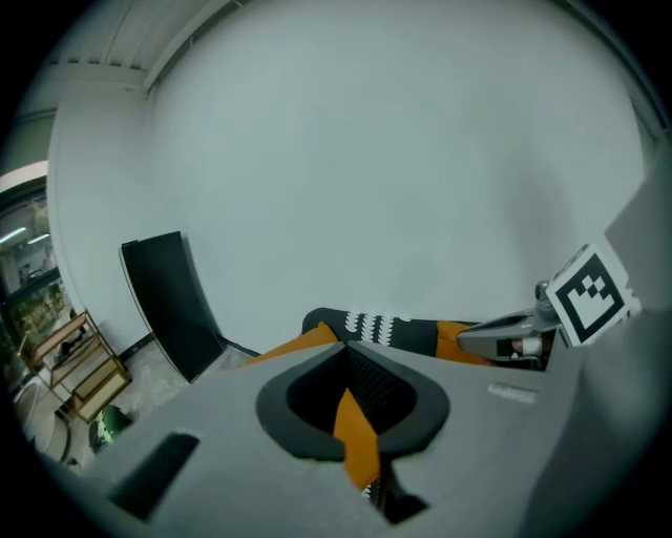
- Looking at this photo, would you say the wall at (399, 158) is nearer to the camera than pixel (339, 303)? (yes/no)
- yes
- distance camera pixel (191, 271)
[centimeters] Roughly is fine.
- 96 centimeters
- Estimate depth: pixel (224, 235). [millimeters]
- 710 millimeters
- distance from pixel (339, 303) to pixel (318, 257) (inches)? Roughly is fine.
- 8 inches
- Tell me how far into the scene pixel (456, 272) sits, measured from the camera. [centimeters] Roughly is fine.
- 47 centimeters
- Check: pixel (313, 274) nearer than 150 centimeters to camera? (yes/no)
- yes
